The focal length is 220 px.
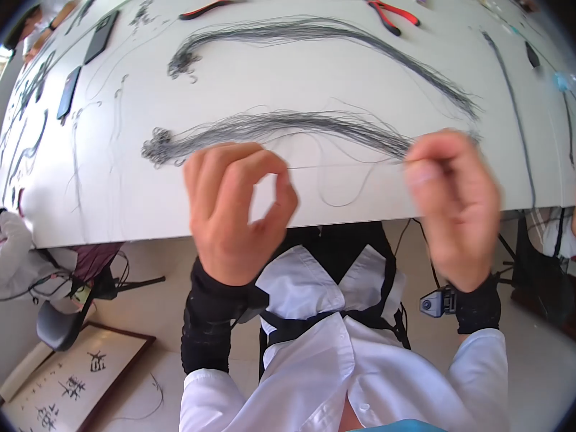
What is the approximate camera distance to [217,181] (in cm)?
13.0

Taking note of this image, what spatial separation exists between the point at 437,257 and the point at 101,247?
97.0 centimetres

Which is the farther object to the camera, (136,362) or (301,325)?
(136,362)

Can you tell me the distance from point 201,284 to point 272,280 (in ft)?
0.85

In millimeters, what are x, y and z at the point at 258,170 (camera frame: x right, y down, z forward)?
(-18, -28, 133)

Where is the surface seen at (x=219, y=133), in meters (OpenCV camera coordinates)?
(-0.083, -0.102, 0.249)

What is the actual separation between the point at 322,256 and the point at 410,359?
26.9cm

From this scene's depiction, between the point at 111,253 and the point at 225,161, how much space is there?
85.8cm

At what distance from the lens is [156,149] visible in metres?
0.25

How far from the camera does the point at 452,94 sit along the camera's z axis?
229mm

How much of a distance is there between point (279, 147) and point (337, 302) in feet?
0.93

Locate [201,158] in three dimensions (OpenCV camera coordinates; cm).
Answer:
(-5.7, -3.8, 13.4)

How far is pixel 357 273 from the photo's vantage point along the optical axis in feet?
1.39

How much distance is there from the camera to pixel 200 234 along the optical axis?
138mm

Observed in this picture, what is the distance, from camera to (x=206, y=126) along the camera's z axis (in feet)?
0.81

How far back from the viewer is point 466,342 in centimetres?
20.1

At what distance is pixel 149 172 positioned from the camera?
10.17 inches

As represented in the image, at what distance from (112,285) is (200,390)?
2.554ft

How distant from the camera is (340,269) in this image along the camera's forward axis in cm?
42.4
